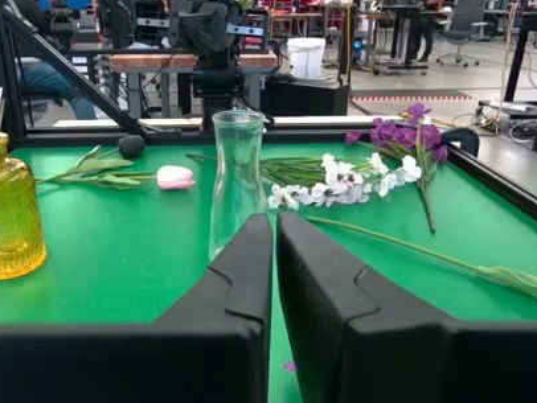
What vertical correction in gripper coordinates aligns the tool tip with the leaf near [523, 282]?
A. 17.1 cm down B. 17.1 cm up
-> A.
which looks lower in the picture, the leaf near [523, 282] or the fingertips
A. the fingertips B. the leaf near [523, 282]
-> B.
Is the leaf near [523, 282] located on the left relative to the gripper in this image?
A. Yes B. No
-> B.
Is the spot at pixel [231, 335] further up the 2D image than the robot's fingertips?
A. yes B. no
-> B.
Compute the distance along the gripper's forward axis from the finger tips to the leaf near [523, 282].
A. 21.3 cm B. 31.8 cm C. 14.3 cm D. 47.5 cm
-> A.
